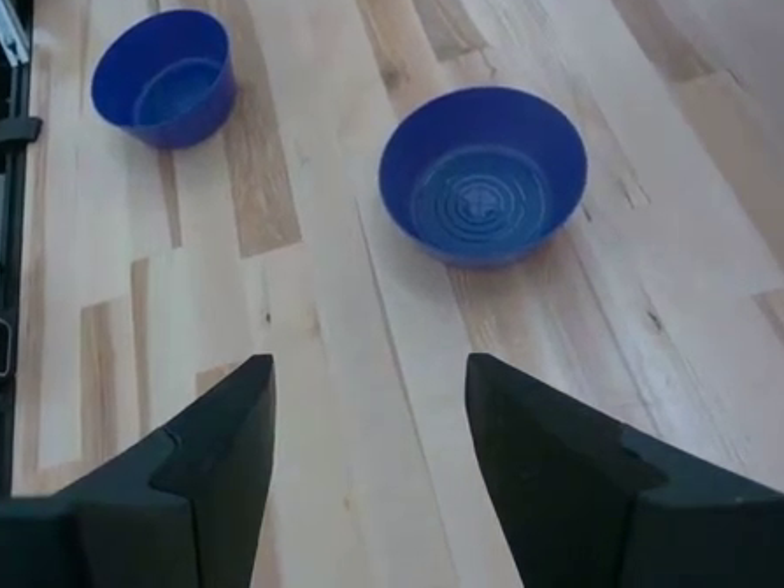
The span of the blue bowl at (483, 164) from edge to edge is 4.4 inches.
